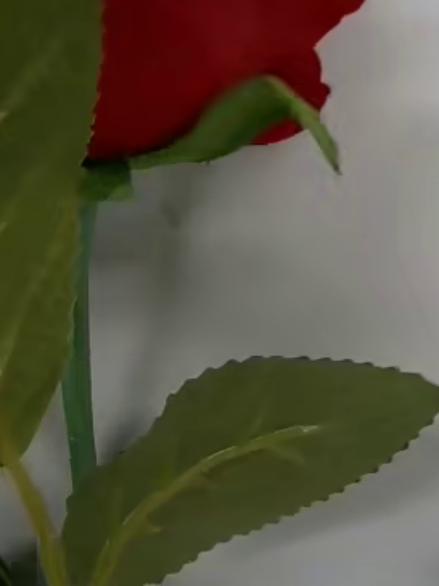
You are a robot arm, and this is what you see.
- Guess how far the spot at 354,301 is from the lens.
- about 0.119 m
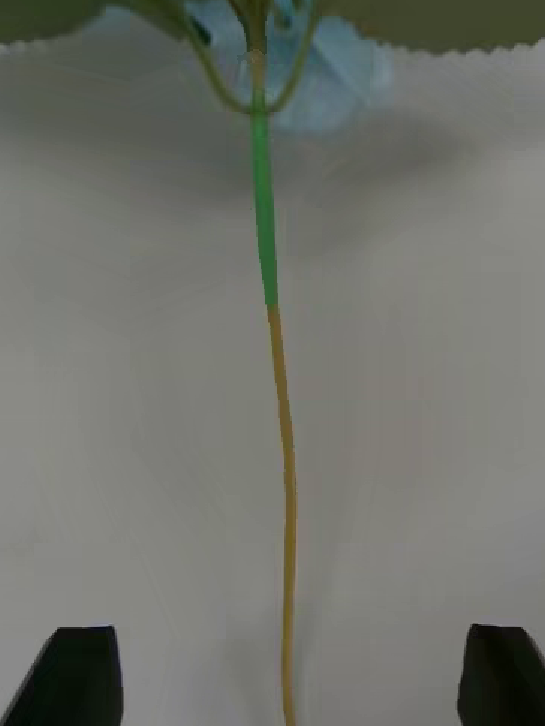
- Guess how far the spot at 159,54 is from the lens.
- about 0.182 m
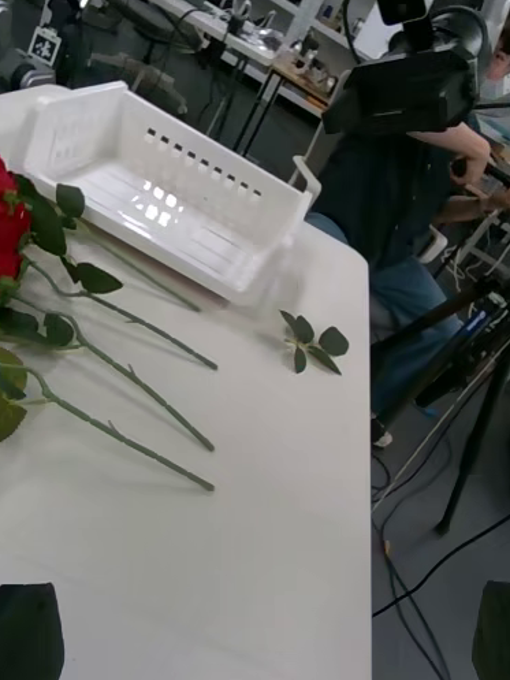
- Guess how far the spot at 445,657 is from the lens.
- about 1.431 m
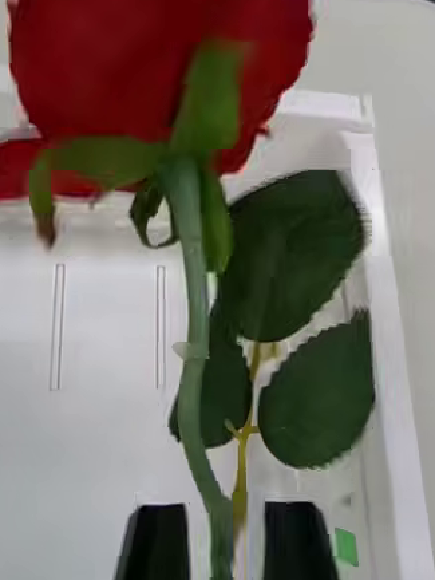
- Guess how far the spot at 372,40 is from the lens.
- about 0.415 m
